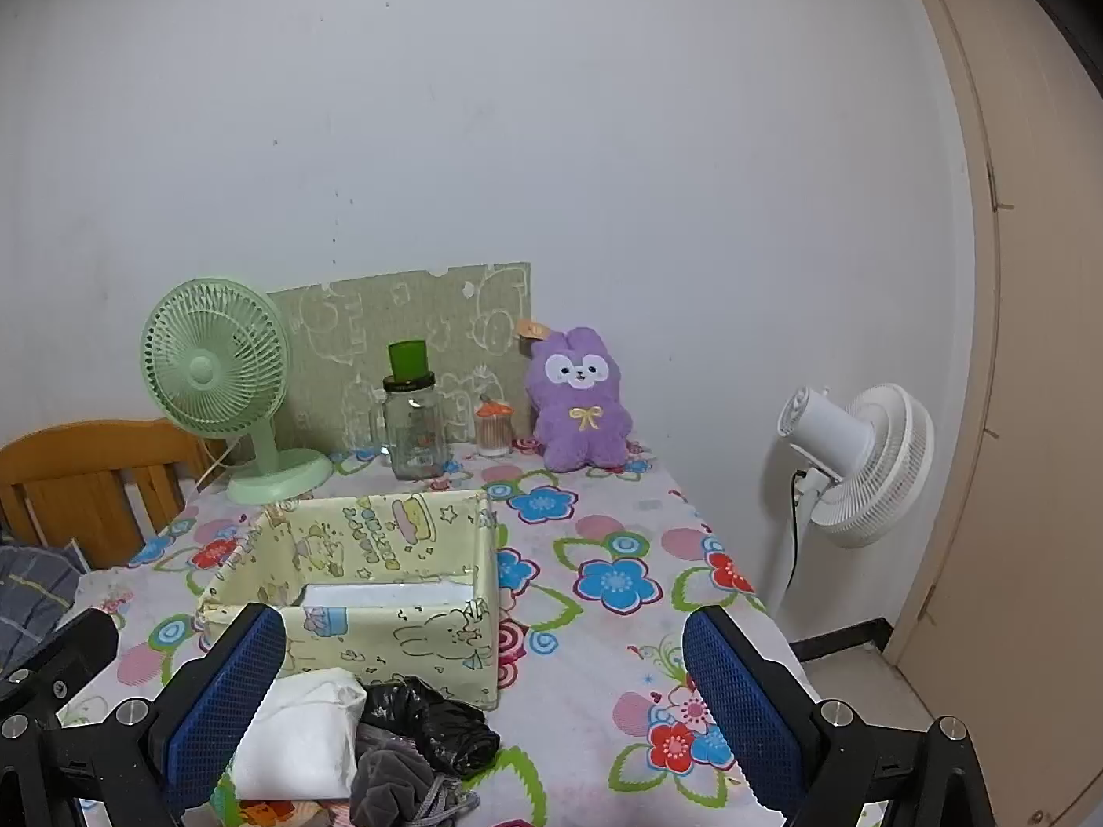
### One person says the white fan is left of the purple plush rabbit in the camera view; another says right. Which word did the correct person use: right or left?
Right

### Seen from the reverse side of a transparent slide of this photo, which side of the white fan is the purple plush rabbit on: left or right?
Right

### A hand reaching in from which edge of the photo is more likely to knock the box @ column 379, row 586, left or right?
Left

